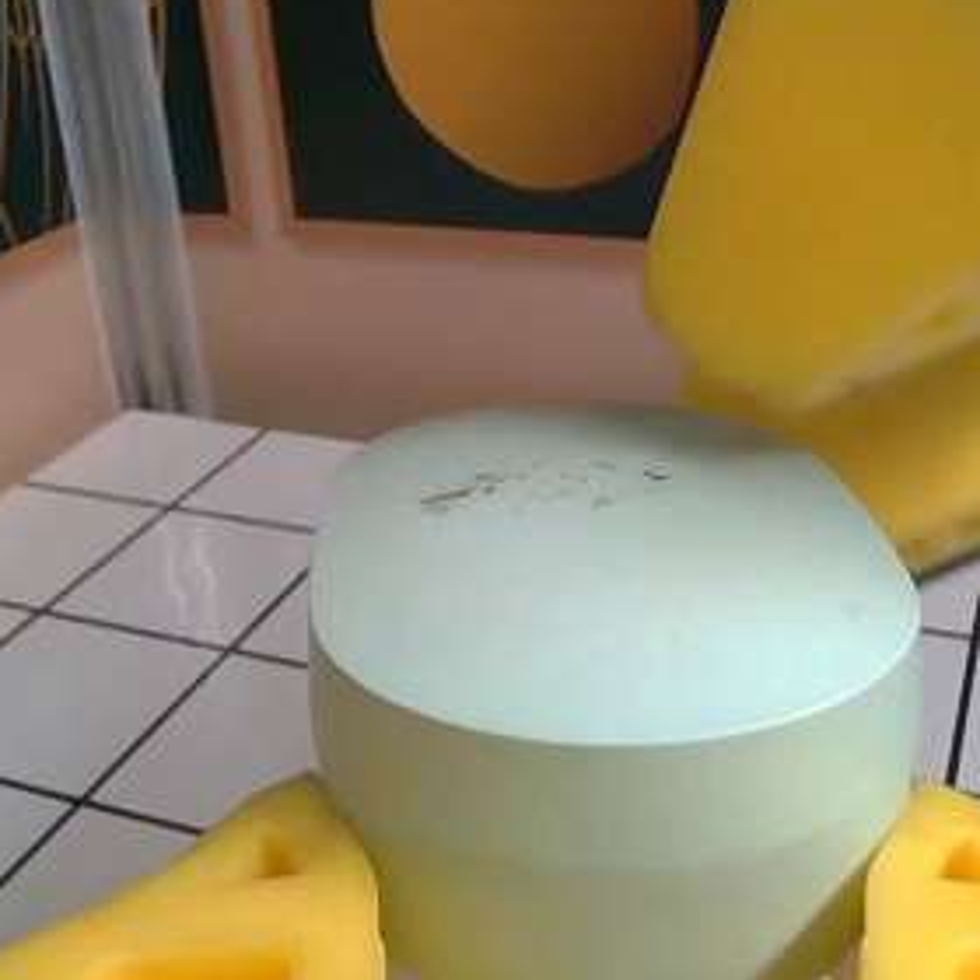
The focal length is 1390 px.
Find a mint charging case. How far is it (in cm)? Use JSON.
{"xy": [617, 687], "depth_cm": 7.5}
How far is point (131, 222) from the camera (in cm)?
80.8
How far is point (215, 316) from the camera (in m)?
0.845
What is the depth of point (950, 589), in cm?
61.5
